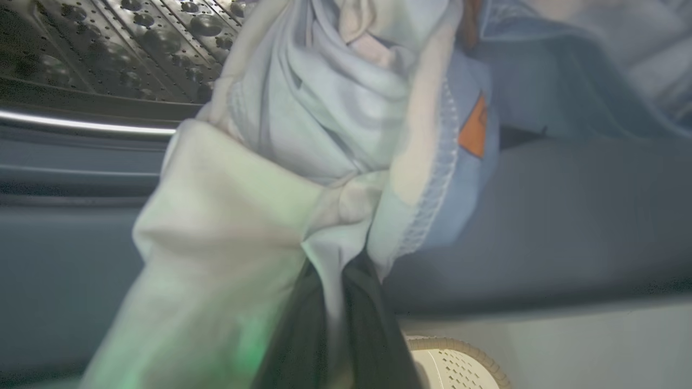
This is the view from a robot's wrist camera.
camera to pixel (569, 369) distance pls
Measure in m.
0.338

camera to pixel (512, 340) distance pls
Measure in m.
0.349

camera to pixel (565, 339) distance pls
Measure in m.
0.349

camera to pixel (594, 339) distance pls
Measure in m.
0.348

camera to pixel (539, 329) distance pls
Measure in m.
0.352

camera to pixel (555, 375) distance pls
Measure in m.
0.336

